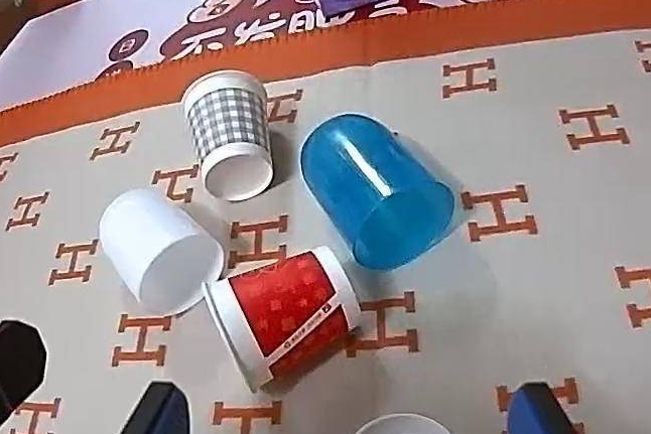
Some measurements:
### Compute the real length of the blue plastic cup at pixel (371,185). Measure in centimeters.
11.1 centimeters

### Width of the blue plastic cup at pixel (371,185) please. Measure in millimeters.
65 millimeters

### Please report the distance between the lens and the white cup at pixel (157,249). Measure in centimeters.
38.6 centimeters

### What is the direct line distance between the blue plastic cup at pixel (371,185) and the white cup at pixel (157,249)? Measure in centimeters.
14.3 centimeters

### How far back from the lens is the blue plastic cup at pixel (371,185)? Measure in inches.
14.5 inches

